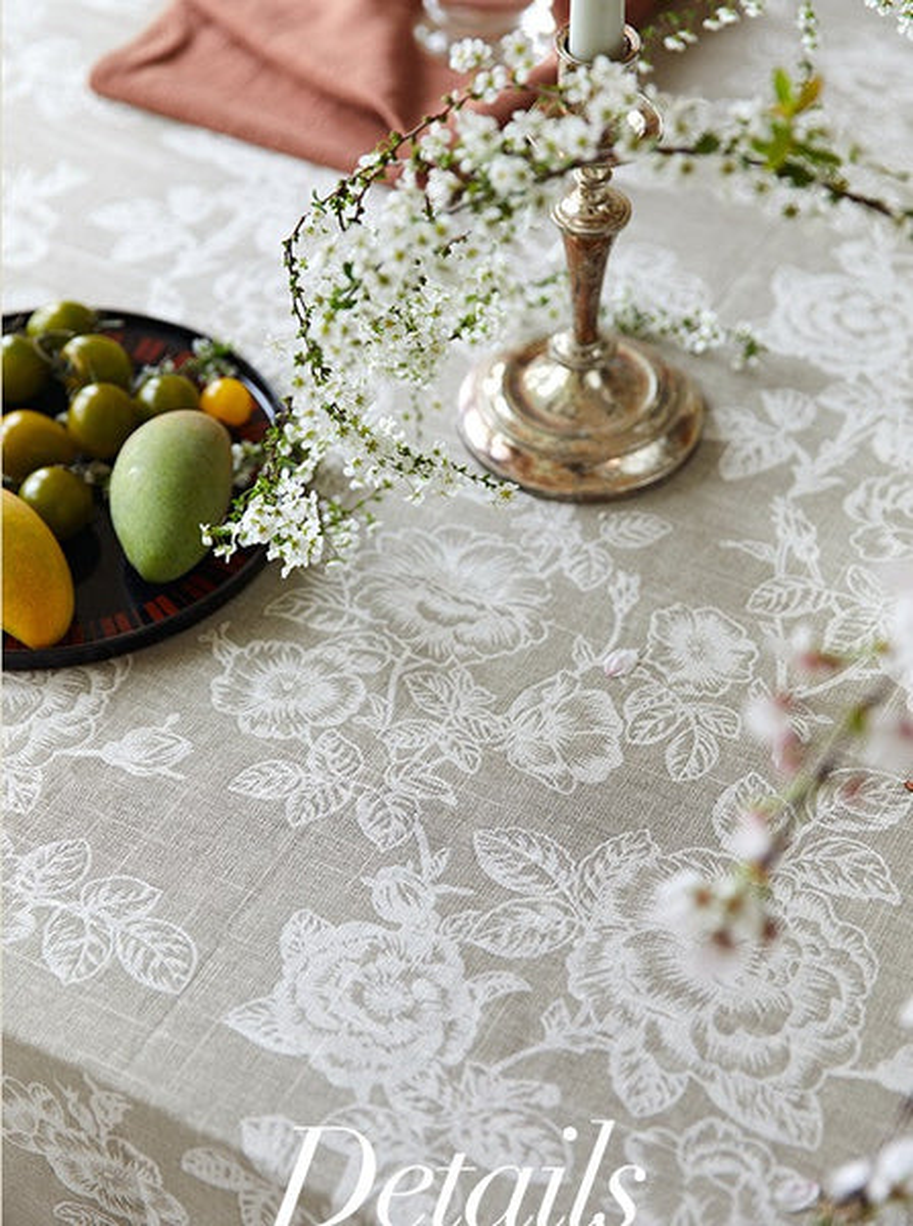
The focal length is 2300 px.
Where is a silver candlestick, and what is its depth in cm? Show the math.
Position in the image: (583, 370)
Edge pixels: (570, 497), (628, 27)
Apparent size = sqrt((628 - 570)^2 + (497 - 27)^2) = 474 px
Actual size: about 19.5 cm
Depth = focal length * actual size / apparent size = 2300 * 19.5 / 474 = 94.6 cm
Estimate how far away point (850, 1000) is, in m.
0.789
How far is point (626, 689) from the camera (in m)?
0.874
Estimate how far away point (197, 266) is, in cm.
104.9
